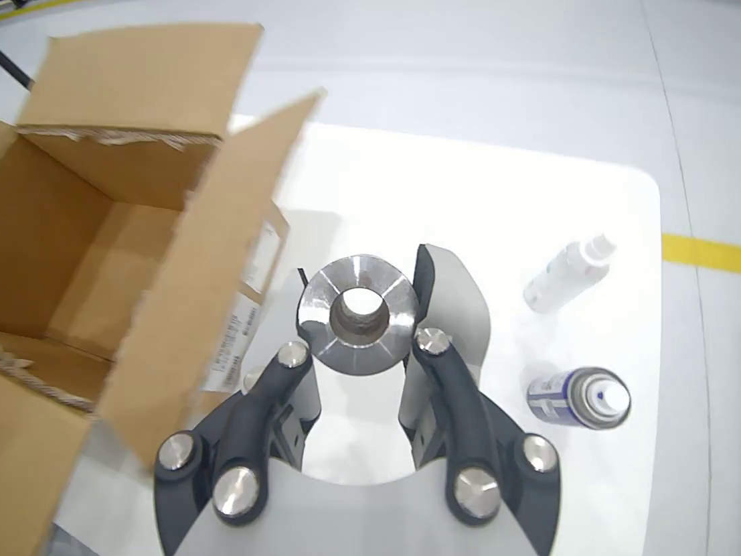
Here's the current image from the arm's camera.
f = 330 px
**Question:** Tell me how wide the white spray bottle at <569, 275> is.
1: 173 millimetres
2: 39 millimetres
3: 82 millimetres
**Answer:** 2

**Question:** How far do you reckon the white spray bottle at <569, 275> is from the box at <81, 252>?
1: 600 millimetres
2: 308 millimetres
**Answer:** 1

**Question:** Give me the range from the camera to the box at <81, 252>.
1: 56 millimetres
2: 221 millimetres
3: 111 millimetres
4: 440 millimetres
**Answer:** 4

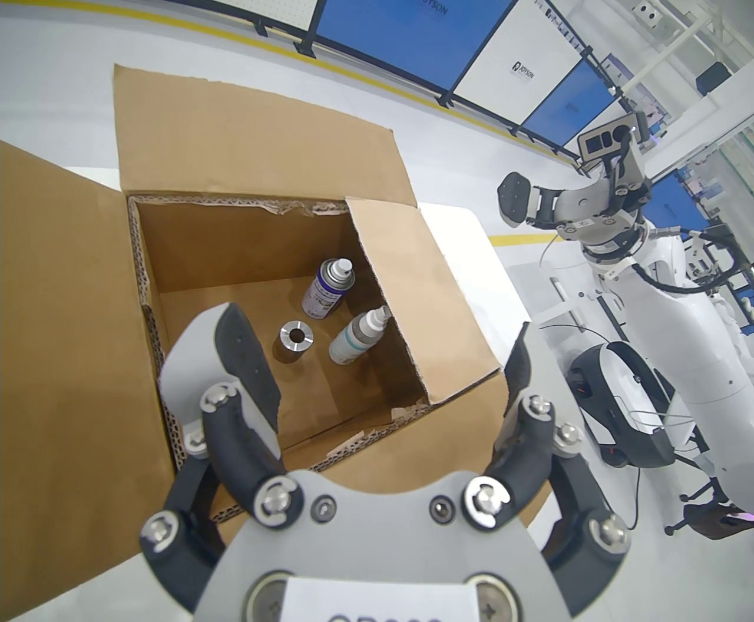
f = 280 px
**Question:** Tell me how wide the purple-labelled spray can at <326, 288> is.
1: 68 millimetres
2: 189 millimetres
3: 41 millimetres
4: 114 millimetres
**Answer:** 3

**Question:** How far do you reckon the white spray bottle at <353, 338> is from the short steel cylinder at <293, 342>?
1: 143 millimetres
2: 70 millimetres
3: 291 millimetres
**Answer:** 2

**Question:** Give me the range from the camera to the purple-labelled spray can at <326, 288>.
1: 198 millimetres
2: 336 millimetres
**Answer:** 2

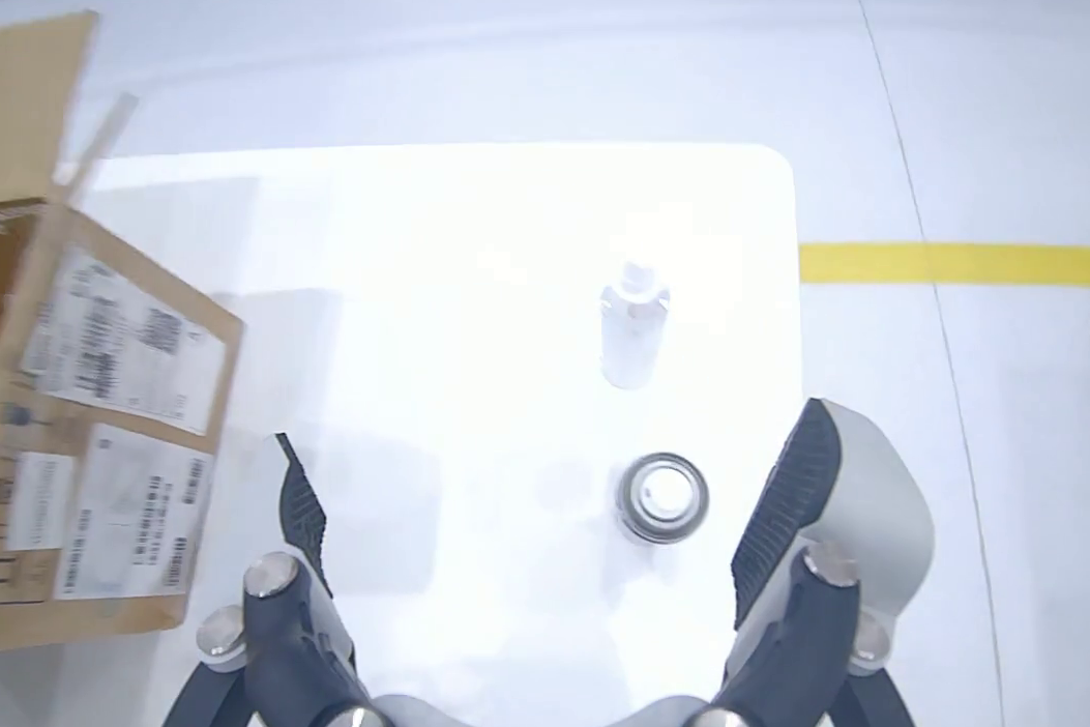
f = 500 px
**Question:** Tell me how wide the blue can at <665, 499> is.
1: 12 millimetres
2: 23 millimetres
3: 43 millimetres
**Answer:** 3

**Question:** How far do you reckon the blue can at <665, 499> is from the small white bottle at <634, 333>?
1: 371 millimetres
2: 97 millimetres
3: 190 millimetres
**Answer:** 2

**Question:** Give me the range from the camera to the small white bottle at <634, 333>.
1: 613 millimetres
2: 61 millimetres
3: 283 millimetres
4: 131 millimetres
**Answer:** 3

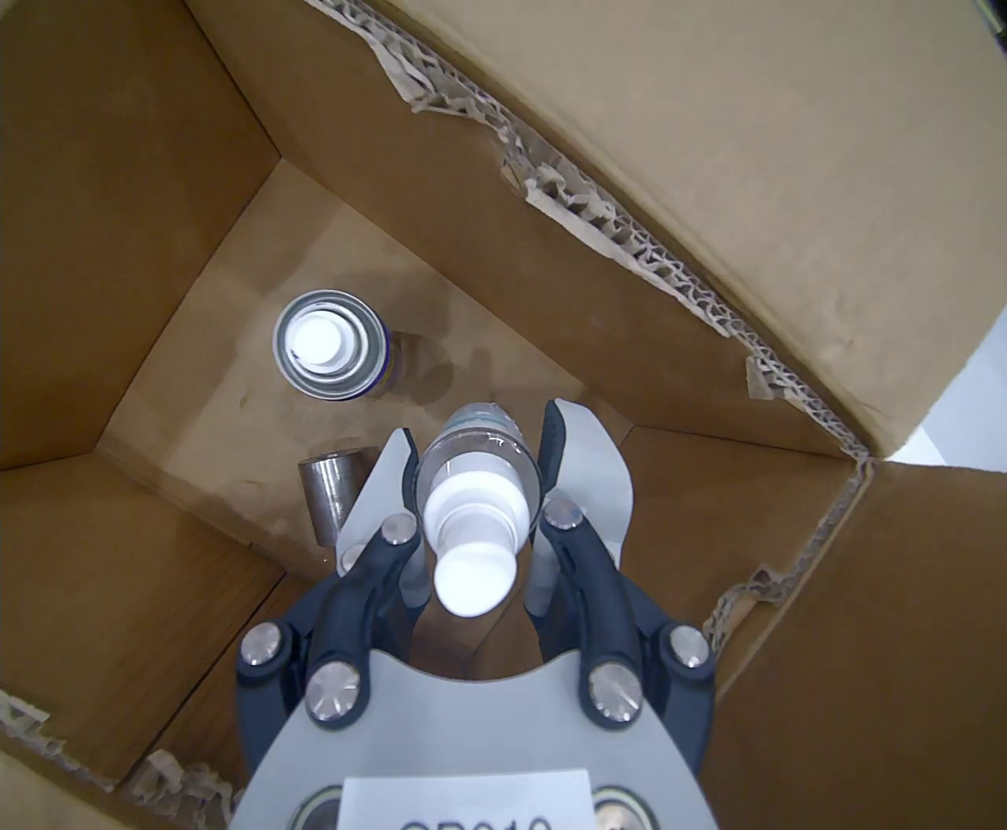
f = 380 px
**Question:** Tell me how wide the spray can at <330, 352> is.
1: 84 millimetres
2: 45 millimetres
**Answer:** 2

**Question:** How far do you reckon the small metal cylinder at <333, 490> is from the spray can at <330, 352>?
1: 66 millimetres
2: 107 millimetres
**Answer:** 2

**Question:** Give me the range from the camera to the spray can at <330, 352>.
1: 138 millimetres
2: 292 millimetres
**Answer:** 1

